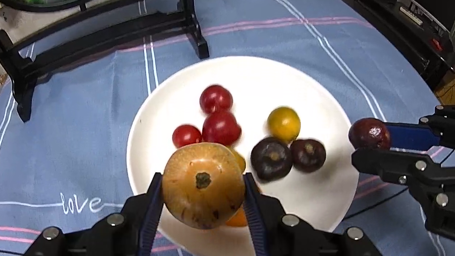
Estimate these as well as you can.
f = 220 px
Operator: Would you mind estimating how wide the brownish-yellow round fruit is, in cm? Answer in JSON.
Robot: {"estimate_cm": 4.1}
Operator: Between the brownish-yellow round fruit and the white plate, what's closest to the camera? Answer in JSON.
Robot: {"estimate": "brownish-yellow round fruit"}
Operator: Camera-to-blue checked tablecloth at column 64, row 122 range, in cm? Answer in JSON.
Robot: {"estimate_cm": 29.1}
